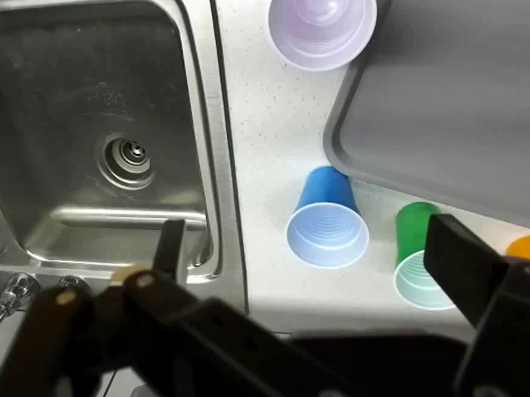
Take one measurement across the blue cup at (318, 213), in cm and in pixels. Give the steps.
True size ≈ 11.2 cm
Opposite edges: (306, 181), (340, 267)
Size in the image = √((340 - 306)² + (267 - 181)²) = 92 px
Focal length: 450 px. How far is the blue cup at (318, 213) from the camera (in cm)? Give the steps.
Distance from the camera = focal length × true size / size in the image = 450 × 11.2 / 92 = 54.8 cm
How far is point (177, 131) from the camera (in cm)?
75.0
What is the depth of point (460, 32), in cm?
46.7
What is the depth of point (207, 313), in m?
0.10
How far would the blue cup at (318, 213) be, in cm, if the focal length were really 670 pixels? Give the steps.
Distance from the camera = focal length × true size / size in the image = 670 × 11.2 / 92 = 81.6 cm
